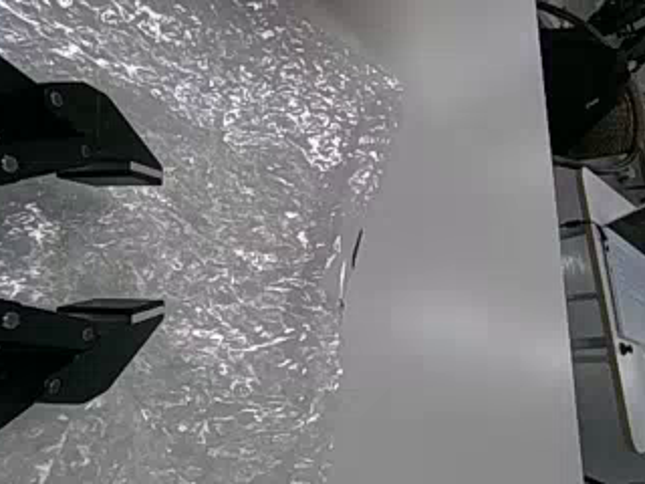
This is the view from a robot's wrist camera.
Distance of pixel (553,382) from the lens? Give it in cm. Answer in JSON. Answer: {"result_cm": 39.5}
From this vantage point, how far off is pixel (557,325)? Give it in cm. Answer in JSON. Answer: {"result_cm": 42.8}
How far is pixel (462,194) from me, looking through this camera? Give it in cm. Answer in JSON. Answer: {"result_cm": 36.5}
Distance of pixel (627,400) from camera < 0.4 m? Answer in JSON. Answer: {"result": false}
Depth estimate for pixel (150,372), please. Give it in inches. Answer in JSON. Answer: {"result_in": 6.8}
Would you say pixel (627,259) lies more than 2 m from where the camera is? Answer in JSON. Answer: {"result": false}
